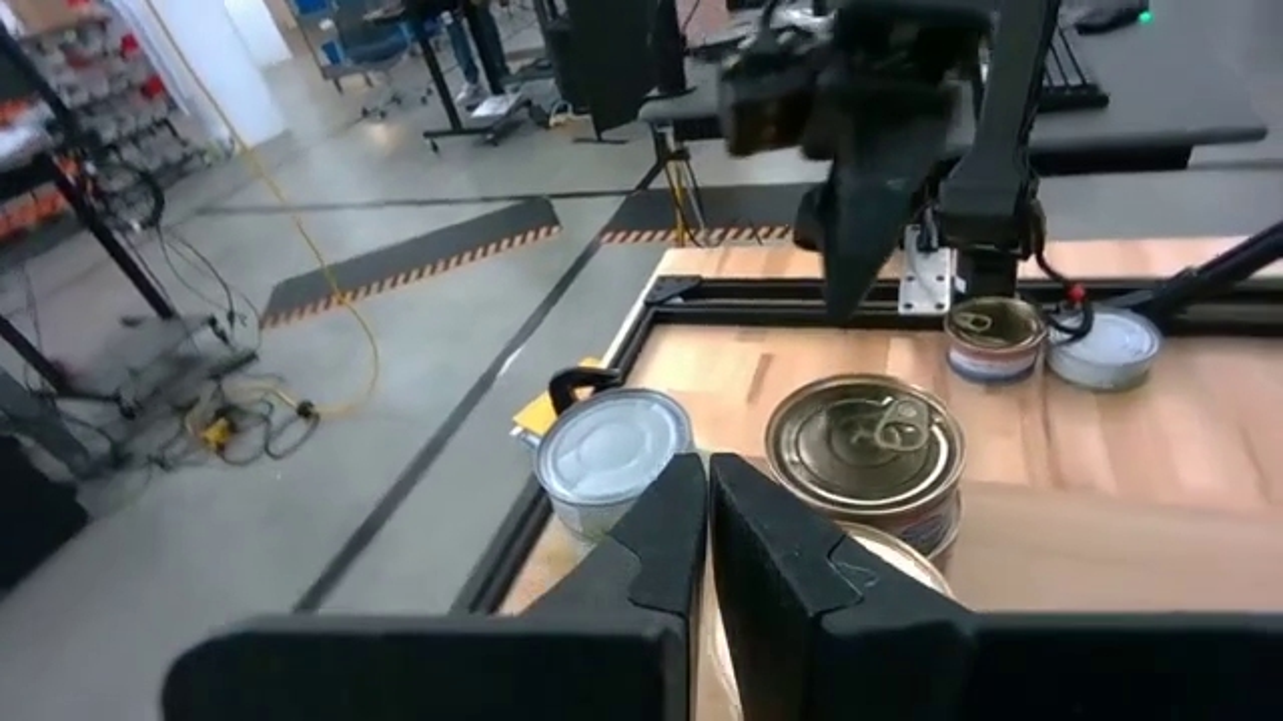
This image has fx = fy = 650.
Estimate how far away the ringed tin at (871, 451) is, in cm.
27.4
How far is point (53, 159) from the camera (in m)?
2.265
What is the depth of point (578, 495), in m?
0.326
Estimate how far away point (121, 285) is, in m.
3.463
